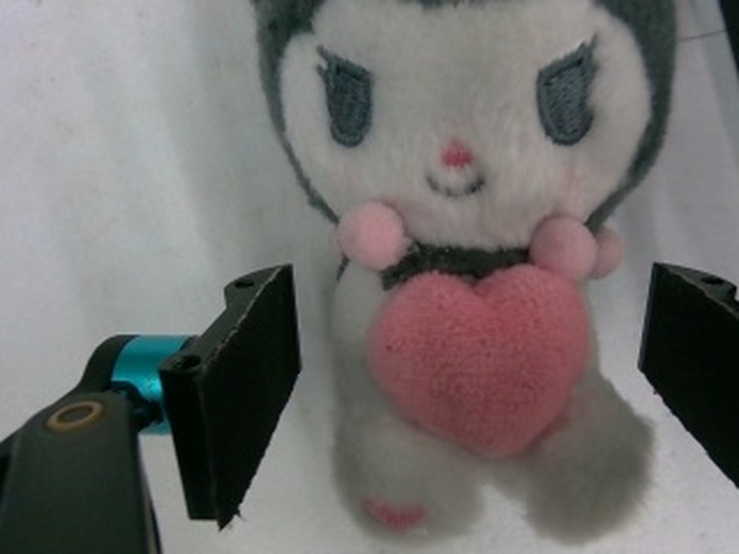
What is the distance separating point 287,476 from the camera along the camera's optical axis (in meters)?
0.12

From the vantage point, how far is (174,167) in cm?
11.7

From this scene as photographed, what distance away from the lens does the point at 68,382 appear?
12.4 cm

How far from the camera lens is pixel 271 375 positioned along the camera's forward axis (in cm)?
8.2

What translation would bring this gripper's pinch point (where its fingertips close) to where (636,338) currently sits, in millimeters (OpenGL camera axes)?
(42, -8, 0)

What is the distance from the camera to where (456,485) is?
0.213 feet

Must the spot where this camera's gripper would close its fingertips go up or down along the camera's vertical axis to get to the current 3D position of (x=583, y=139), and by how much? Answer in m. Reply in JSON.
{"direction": "up", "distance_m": 0.024}

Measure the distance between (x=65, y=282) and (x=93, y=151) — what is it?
0.101ft

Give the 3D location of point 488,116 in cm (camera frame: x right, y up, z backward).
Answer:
(1.5, 2.0, -6.2)

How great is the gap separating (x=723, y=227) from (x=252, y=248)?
0.353 ft

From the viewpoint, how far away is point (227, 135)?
0.12 m

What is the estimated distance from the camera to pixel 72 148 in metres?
0.12

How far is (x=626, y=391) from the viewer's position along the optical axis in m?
0.11

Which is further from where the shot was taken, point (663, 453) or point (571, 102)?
point (663, 453)

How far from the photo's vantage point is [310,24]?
6.6 centimetres

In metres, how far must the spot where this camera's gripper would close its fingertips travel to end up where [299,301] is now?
0.04

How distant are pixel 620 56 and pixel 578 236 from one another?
2.3cm

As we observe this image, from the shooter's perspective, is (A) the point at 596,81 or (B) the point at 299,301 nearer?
(A) the point at 596,81

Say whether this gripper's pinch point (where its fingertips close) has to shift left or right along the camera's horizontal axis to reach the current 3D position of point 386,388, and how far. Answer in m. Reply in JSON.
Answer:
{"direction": "left", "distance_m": 0.017}

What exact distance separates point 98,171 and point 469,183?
0.09 meters

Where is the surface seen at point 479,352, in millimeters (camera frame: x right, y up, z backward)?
(14, -9, -62)

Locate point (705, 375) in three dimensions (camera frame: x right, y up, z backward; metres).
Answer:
(0.049, -0.014, -0.069)

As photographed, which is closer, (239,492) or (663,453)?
(239,492)

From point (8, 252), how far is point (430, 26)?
4.41 inches
